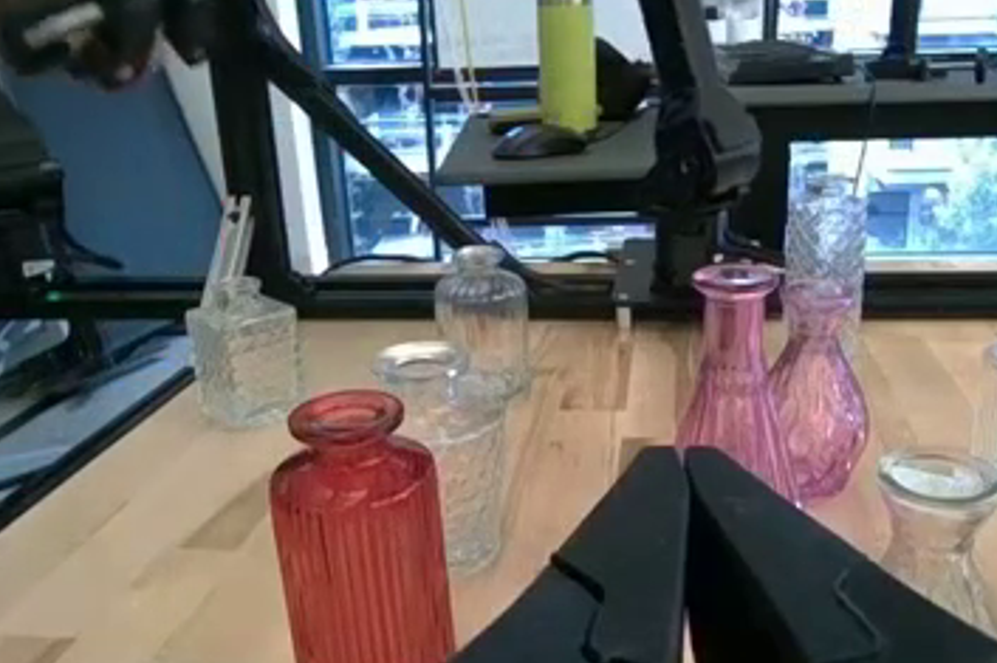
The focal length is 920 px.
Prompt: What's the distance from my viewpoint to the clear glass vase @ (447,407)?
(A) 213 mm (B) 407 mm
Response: B

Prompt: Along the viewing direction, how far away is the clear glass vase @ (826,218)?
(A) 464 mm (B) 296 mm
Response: A

